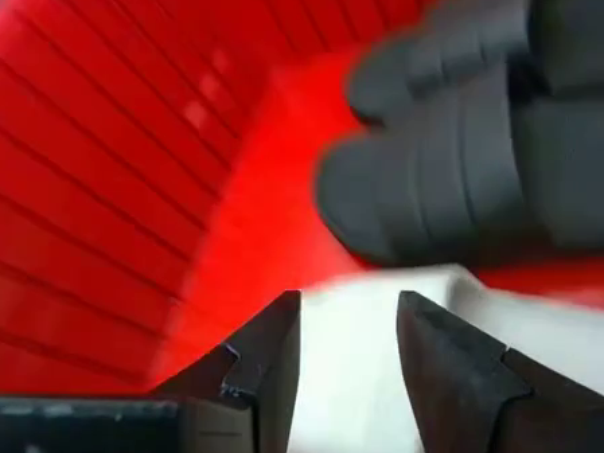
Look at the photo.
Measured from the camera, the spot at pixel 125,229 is 30 centimetres away.
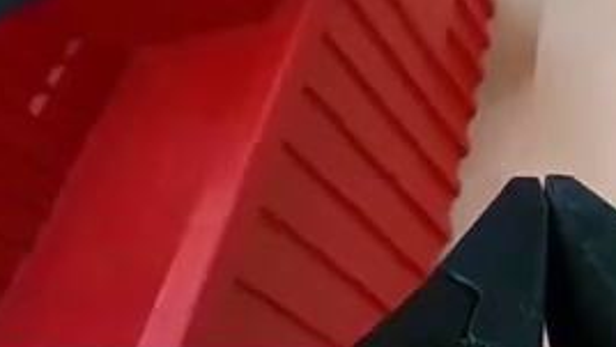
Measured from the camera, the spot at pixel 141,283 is 62 centimetres away.
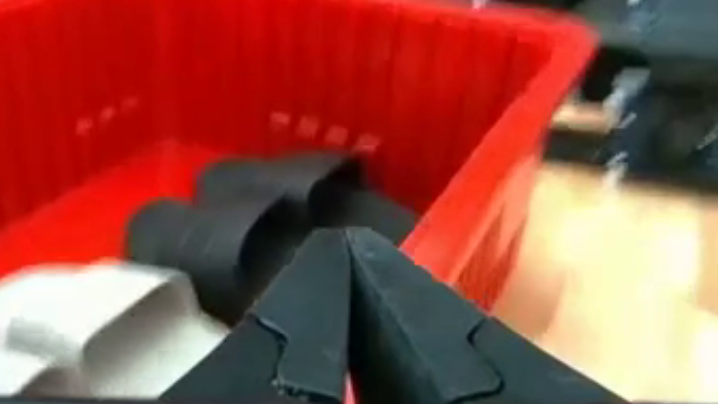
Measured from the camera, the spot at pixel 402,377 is 7 centimetres away.
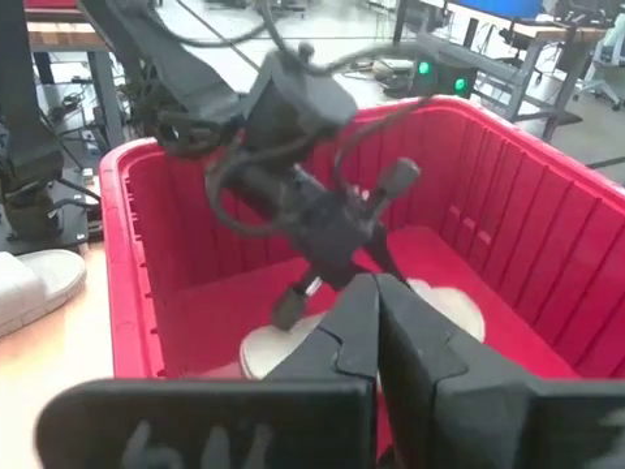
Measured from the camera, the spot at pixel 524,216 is 47 centimetres away.
